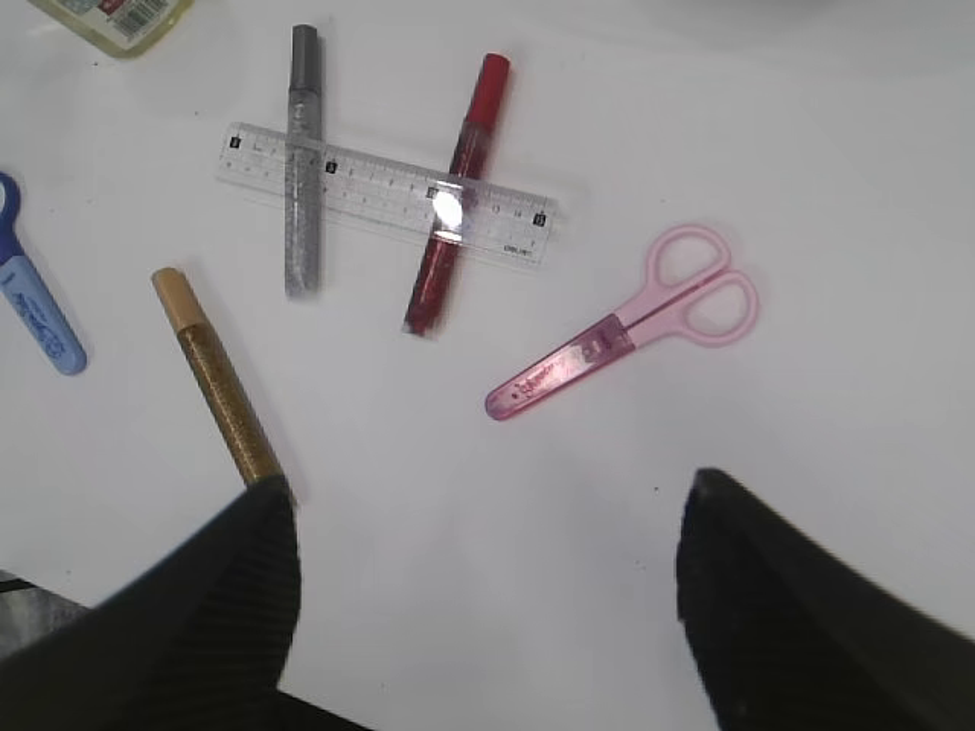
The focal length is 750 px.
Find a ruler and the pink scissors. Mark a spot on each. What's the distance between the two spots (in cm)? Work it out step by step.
Ruler: pixel (503, 224), depth ≈ 32.3 cm
Pink scissors: pixel (658, 312), depth ≈ 31.7 cm
Difference across the image ≈ 7.6 cm
Depth difference = 32.3 − 31.7 = 0.6 cm
Total distance = √(difference across the image² + depth difference²) = √(7.6² + 0.6²) = 7.6 cm
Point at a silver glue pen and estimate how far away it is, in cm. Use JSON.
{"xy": [302, 168], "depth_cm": 34.4}
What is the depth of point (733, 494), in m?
0.107
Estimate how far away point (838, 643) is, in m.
0.072
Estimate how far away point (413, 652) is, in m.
0.325
